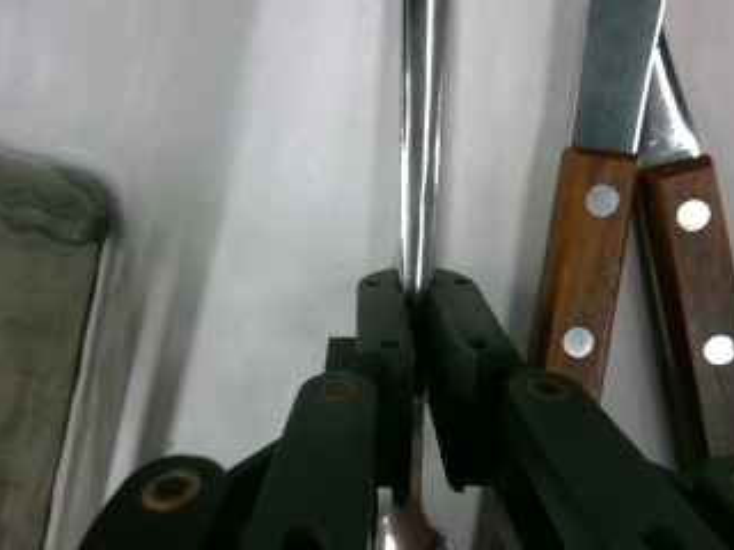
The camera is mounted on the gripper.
Q1. Could you estimate how far the spoon @ (418,138) is from the camera? In cm, please. Number only.
A1. 10.1

Q2. Could you estimate how far point (21,63) is from the camera? In cm, please. Number only.
A2. 11.3

Q3. Could you estimate how far point (512,35) is from the camera? In cm, please. Number only.
A3. 10.1

